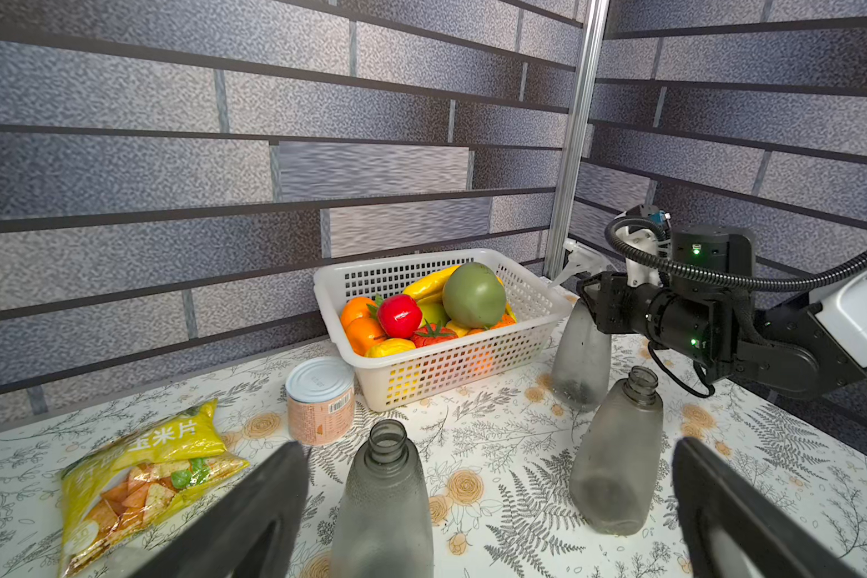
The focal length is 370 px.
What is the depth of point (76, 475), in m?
0.336
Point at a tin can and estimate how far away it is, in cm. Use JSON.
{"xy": [318, 385], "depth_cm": 43.3}
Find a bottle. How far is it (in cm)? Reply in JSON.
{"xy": [381, 539], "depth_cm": 25.1}
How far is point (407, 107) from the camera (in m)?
0.639
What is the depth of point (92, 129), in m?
0.411
